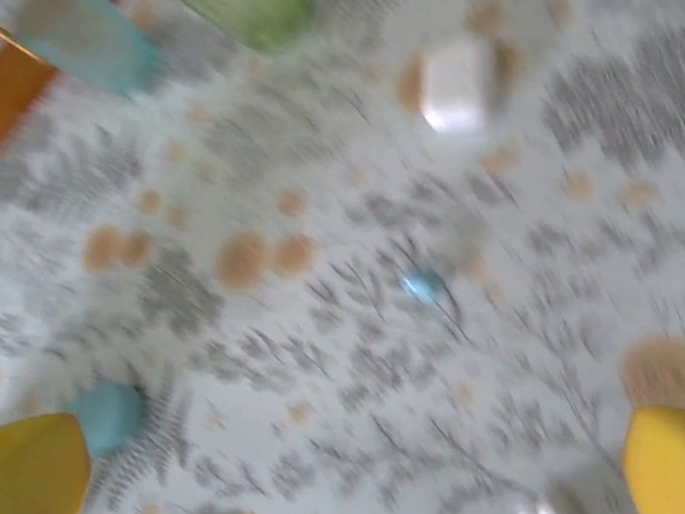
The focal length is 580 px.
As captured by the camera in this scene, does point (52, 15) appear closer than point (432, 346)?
No

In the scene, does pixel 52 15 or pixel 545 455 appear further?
pixel 52 15

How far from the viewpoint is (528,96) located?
32.9cm

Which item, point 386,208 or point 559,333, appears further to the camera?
point 386,208

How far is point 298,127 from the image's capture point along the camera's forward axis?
16.01 inches

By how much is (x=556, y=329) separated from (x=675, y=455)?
8.34 inches

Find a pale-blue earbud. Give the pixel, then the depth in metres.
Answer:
(423, 287), 0.312 metres

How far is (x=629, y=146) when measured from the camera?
29.3 cm

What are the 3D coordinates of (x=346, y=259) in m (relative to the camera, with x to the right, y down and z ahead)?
(0.003, 0.001, 0.355)

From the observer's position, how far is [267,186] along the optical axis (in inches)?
15.89

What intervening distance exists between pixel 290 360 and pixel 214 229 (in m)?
0.121

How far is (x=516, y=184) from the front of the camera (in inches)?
12.47

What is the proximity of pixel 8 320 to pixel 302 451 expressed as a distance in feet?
1.046

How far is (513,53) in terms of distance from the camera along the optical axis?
342mm

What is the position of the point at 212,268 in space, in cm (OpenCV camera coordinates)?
(-9.1, 0.8, 40.5)

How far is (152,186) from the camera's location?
0.462 m

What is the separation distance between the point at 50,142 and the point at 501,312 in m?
0.467

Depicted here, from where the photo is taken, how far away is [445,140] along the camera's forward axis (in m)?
0.346
